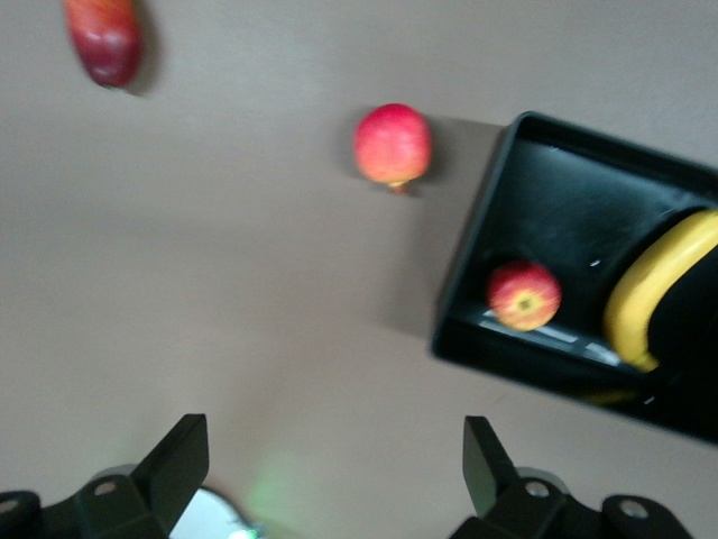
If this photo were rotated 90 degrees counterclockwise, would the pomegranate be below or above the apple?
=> below
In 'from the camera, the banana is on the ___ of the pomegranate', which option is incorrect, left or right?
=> left
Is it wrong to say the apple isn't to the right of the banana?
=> no
